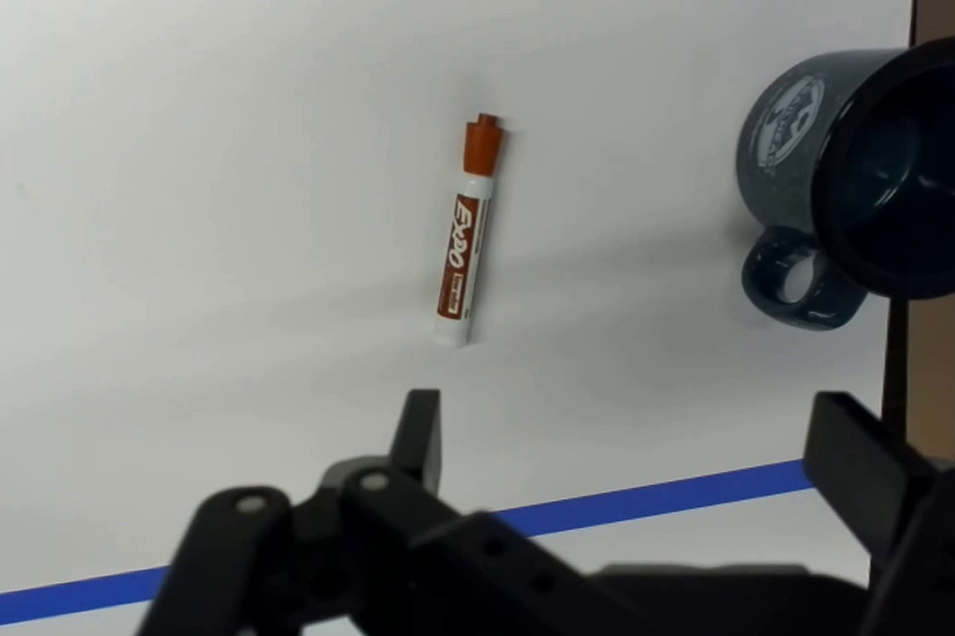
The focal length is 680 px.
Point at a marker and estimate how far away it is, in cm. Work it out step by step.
Pixel: (483, 133)
Endpoints: (449, 345), (487, 115)
Size in the image = sqrt((487 - 449)^2 + (345 - 115)^2) = 233 px
True size: about 12.2 cm
Distance = focal length * true size / size in the image = 680 * 12.2 / 233 = 35.6 cm
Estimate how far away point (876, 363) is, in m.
0.404
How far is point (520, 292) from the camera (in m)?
0.371
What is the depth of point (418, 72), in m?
0.327
